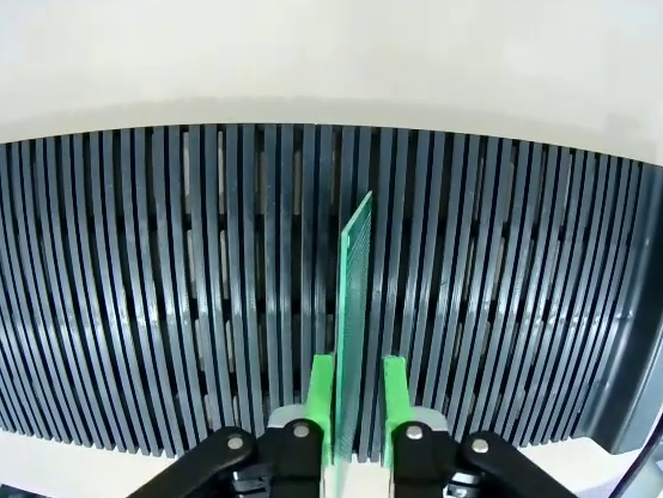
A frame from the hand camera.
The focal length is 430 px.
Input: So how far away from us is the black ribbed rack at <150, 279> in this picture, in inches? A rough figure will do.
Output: That's 7 inches.
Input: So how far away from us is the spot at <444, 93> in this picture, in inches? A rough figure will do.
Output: That's 7 inches.
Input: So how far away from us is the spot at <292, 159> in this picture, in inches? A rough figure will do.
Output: That's 7 inches.
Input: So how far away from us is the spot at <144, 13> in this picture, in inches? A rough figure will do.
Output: That's 7 inches.
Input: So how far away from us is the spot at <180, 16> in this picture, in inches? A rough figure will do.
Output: That's 7 inches.
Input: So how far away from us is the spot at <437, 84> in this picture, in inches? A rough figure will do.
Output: That's 7 inches.
